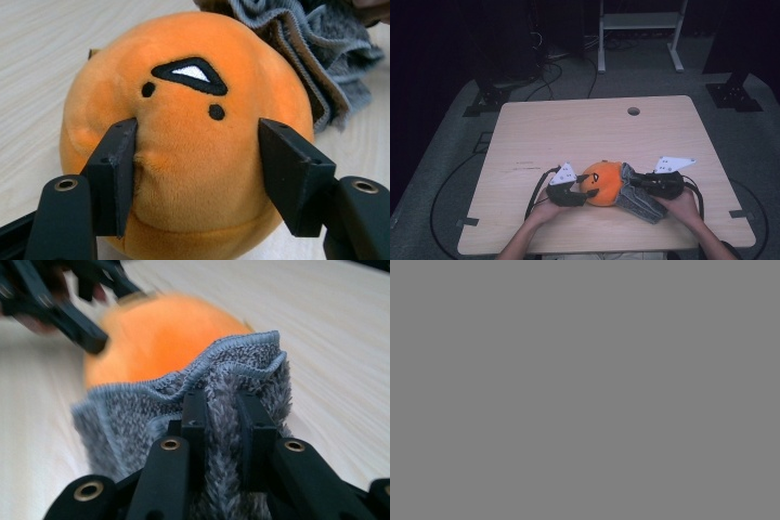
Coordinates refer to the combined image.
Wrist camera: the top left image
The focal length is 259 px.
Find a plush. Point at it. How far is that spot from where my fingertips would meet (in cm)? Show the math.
Where the fingertips would meet: at (196, 138), depth ~ 11.4 cm
Plush: at (190, 97), depth ~ 8.9 cm
Ahead = object depth - fingertip depth = 8.9 - 11.4 = -2.5 cm
Right of the fingertips ~ -0.4 cm
Down from the fingertips ~ -1.5 cm
Total distance = sqrt(ahead**2 + right**2 + down**2) = sqrt((-2.5)**2 + (-0.4)**2 + (-1.5)**2) = 2.9 cm
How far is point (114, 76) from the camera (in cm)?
9.9
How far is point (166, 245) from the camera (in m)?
0.084
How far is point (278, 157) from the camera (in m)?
0.081
